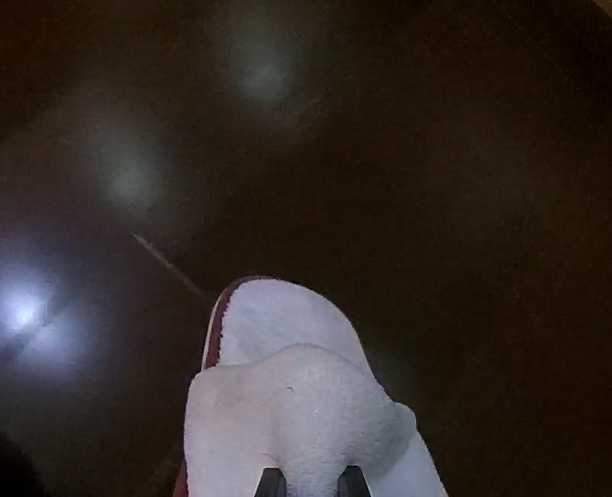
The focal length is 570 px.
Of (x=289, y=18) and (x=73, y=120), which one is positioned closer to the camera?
(x=73, y=120)

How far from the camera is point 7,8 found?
17.15 inches

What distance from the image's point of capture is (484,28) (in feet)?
2.066

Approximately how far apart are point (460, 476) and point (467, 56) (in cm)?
43.9

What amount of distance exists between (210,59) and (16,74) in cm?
16.1

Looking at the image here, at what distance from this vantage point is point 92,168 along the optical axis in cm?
38.1

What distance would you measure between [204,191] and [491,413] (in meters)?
0.256

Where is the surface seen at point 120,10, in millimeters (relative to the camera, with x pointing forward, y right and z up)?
(466, -164, 221)

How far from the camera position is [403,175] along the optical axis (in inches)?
18.23

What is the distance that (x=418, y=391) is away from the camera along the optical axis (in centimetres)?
37.0

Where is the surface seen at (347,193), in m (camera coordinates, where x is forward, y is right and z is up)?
(0.435, 0.031, 0.042)

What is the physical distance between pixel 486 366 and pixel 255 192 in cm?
21.0

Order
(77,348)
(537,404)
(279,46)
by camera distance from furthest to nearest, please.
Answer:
(279,46) → (537,404) → (77,348)

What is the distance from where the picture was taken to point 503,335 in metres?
0.416

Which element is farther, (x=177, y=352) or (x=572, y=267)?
(x=572, y=267)

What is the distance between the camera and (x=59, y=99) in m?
0.401

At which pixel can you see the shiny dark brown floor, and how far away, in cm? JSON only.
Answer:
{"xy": [394, 147], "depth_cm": 47.5}

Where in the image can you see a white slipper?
(299, 405)

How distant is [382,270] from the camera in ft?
1.344
